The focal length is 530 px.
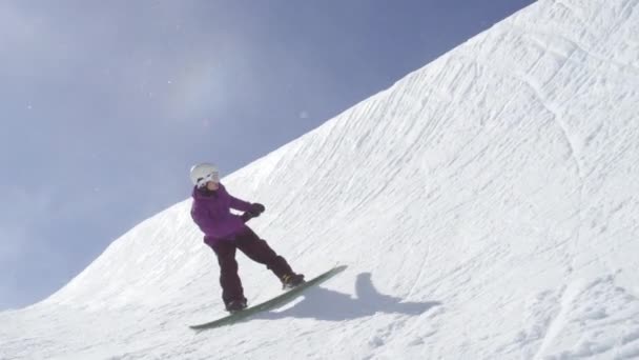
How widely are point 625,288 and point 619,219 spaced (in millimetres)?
932

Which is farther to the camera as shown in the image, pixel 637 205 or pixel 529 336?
pixel 637 205

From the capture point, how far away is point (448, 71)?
866 cm

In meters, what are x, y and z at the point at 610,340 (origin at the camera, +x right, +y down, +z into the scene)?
(1.20, 0.66, 2.18)

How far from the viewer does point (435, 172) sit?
19.8 feet

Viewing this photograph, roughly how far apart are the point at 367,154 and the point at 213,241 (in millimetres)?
3844

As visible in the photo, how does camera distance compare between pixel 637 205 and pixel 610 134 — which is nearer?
pixel 637 205

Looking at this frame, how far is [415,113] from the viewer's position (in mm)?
8164

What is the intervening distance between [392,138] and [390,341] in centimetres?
529

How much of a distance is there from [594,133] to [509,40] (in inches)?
150

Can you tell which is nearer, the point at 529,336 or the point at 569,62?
the point at 529,336

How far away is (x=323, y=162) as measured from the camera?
8.80 metres

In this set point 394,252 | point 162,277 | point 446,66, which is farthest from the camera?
point 446,66

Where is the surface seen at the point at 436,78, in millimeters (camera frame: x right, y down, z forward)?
(1927, -1668, 8719)

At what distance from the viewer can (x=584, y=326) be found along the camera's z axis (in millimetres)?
2352

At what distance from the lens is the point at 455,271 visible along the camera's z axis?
11.9 feet

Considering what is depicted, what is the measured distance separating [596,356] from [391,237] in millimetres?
2810

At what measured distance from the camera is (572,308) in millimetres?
2541

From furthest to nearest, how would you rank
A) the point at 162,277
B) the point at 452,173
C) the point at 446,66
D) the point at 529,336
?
the point at 446,66, the point at 162,277, the point at 452,173, the point at 529,336

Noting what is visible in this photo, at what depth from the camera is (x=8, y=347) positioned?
14.5 feet

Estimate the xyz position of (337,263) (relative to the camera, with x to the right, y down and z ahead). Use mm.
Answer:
(170, 773, 4906)

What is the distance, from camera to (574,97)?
5773mm

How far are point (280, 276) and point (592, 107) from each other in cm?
353
